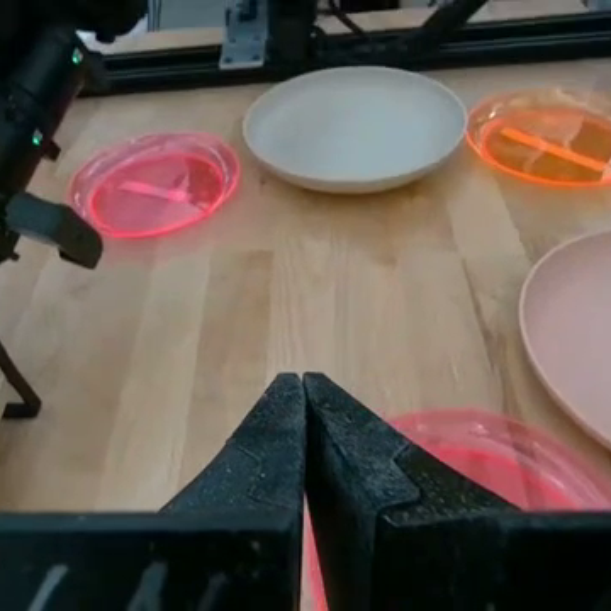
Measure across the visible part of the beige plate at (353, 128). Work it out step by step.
True size ~ 19.2 cm
Edges: (243, 129), (464, 129)
Size in pixels = 464 - 243 = 221 px
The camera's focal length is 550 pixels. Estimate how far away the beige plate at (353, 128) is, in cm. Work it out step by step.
Depth = focal length * true size / size in pixels = 550 * 19.2 / 221 = 47.8 cm
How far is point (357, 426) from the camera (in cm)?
8.1
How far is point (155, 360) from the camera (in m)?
0.365
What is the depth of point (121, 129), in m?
0.575
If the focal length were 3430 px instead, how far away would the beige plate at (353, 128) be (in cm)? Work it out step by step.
Depth = focal length * true size / size in pixels = 3430 * 19.2 / 221 = 298.0 cm
